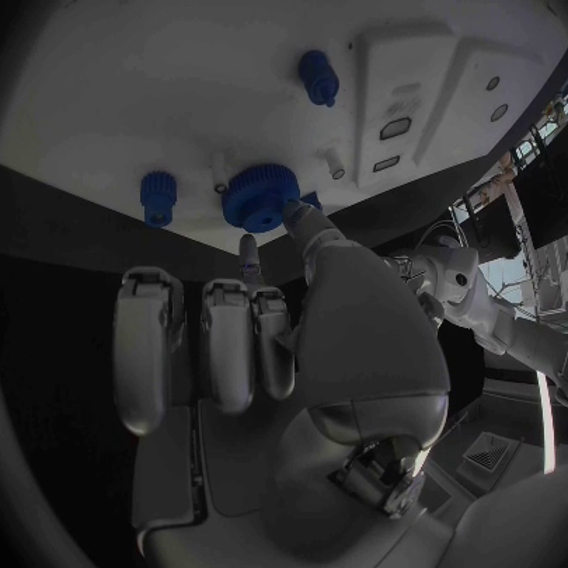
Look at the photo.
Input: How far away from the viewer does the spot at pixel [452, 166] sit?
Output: Around 16.4 centimetres.
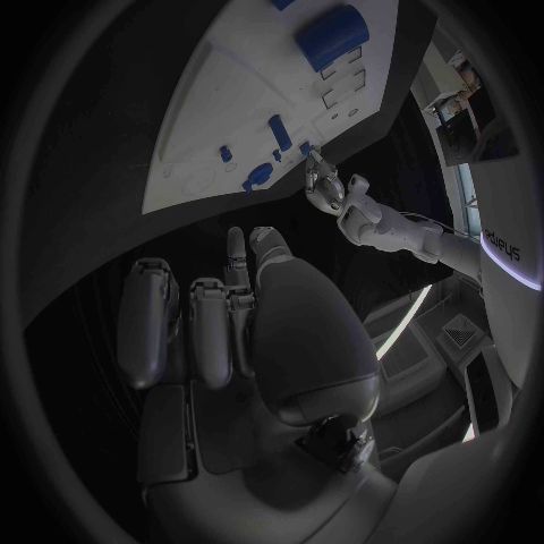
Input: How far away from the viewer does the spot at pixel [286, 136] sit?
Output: Around 16.0 centimetres.
